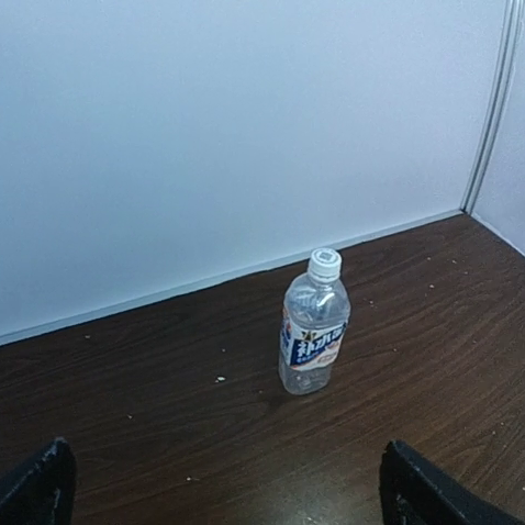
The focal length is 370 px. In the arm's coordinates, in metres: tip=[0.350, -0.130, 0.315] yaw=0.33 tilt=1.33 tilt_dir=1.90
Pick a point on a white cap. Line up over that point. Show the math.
White cap: pixel (325, 263)
Spot straight below the gripper: below the image
Offset right in the image ≈ 0.087 m
Offset up in the image ≈ 0.230 m
Image right, in the arm's axes = (cos(yaw), sin(yaw)) = (cos(0.33), sin(0.33)) = (0.946, 0.324)
Image up, in the arm's axes = (-sin(yaw), cos(yaw)) = (-0.324, 0.946)
Move = offset right × image right + offset up × image up = 0.087 × (0.946, 0.324) + 0.230 × (-0.324, 0.946) = (0.008, 0.246) m
Target = tip + move = (0.350, -0.130) + (0.008, 0.246) = (0.358, 0.116) m
Distance to move = √(0.008² + 0.246²) = 0.246 m
Lined up already (within 0.02 m)? 0.246 ≥ 0.02, so no
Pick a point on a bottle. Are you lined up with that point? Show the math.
Bottle: pixel (315, 306)
Spot straight below the gripper: below the image
Offset right in the image ≈ 0.080 m
Offset up in the image ≈ 0.216 m
Image right, in the arm's axes = (cos(yaw), sin(yaw)) = (cos(0.33), sin(0.33)) = (0.946, 0.324)
Image up, in the arm's axes = (-sin(yaw), cos(yaw)) = (-0.324, 0.946)
Move = offset right × image right + offset up × image up = 0.080 × (0.946, 0.324) + 0.216 × (-0.324, 0.946) = (0.006, 0.230) m
Target = tip + move = (0.350, -0.130) + (0.006, 0.230) = (0.356, 0.100) m
Distance to move = √(0.006² + 0.230²) = 0.230 m
Lined up (within 0.02 m)? 0.230 ≥ 0.02, so no
